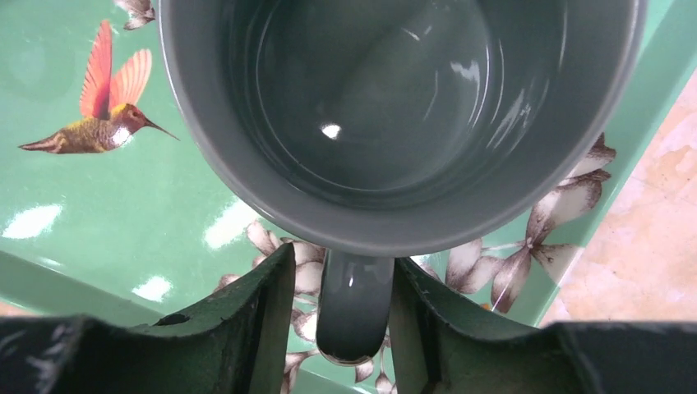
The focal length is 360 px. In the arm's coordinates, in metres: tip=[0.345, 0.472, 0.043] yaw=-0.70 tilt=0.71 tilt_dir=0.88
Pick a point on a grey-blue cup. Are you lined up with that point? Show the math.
Grey-blue cup: at (394, 123)
Going straight down, the gripper lands at: (339, 248)
Gap right in the picture ≈ 0.021 m
Gap up in the picture ≈ 0.051 m
Picture right, in the arm's axes = (cos(yaw), sin(yaw)) = (cos(-0.70), sin(-0.70)) = (0.765, -0.644)
Picture up, in the arm's axes = (-sin(yaw), cos(yaw)) = (0.644, 0.765)
Move = gap right * picture right + gap up * picture up = 0.021 * (0.765, -0.644) + 0.051 * (0.644, 0.765) = (0.049, 0.025) m
New position = tip + move = (0.345, 0.472) + (0.049, 0.025) = (0.394, 0.497) m
Distance to move = sqrt(0.049^2 + 0.025^2) = 0.055 m
Lined up (within 0.02 m)? 0.055 >= 0.02, so no
